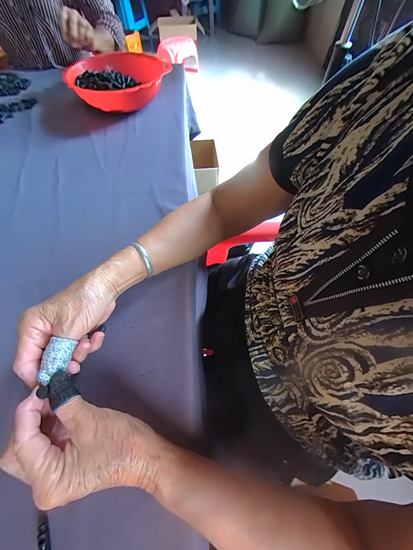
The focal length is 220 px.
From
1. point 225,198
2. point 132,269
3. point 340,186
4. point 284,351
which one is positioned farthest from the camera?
point 225,198

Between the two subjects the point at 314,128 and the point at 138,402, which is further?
the point at 138,402

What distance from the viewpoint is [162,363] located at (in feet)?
0.940

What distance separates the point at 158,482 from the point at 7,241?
45.5 centimetres

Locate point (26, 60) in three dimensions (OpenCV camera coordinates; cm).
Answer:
(-58.0, -69.1, 70.2)

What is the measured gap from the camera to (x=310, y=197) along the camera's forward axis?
8.92 inches

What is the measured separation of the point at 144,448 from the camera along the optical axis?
0.619 ft

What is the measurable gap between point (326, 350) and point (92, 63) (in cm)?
80.6

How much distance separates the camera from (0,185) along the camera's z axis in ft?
1.451

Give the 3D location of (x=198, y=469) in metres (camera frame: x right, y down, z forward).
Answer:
(-0.007, 0.175, 0.196)

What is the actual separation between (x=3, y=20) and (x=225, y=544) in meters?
1.163

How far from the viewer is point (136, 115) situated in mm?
574

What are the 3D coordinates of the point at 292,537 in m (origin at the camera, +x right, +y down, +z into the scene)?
(0.069, 0.212, 0.177)

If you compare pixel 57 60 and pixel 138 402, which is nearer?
pixel 138 402

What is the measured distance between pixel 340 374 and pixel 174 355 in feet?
0.634

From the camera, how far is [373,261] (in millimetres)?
163

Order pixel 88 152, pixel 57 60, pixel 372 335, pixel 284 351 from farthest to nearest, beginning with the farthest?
pixel 57 60 → pixel 88 152 → pixel 284 351 → pixel 372 335

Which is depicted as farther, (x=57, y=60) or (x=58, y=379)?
(x=57, y=60)

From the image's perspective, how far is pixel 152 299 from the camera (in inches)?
12.93

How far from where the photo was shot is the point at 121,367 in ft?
0.923

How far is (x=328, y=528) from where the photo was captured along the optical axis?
0.607ft

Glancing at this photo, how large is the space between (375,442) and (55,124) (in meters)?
0.853

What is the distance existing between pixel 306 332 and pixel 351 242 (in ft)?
0.297
